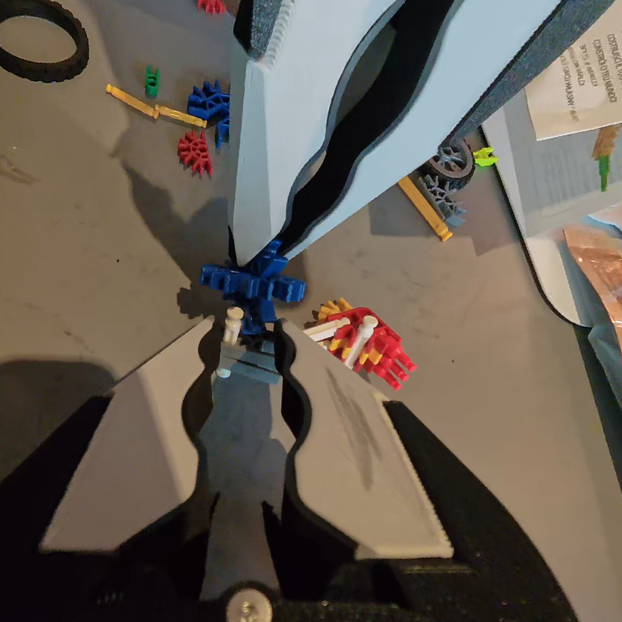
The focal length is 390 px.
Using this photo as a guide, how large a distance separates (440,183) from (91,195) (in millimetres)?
199

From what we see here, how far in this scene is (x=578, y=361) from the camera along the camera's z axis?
25.9 cm

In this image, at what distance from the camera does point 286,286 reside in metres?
0.14

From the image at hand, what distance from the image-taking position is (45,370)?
0.13 metres

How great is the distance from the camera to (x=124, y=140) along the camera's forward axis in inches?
7.26

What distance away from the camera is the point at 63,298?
0.14 metres

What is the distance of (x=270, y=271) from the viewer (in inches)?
5.42

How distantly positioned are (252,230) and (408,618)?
0.10 m

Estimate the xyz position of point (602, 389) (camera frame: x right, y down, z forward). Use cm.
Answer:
(16.9, 5.0, 25.9)

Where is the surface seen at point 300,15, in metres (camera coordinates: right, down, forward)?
(-0.004, -0.057, 0.086)

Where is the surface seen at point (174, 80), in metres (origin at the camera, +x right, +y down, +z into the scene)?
(-0.074, -0.118, 0.212)

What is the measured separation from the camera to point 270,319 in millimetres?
142

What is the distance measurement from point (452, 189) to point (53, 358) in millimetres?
237

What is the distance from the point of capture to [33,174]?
0.16 meters

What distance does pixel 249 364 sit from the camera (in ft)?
0.51
